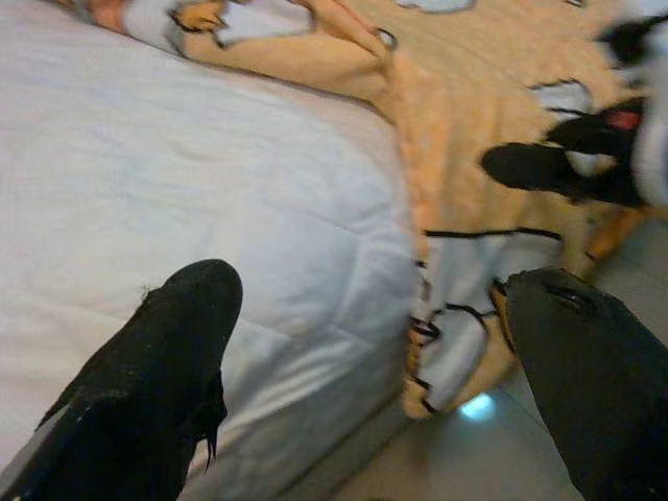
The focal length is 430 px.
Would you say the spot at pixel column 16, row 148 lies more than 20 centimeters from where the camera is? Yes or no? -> Yes.
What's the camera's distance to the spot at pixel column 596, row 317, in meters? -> 0.073 meters.
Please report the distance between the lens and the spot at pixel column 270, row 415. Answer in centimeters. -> 35.8 centimeters.
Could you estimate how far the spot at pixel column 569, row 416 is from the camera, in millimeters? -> 74 millimeters.
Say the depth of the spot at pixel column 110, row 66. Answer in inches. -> 20.2 inches.
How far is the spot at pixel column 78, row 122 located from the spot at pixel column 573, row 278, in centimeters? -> 49.7 centimeters.
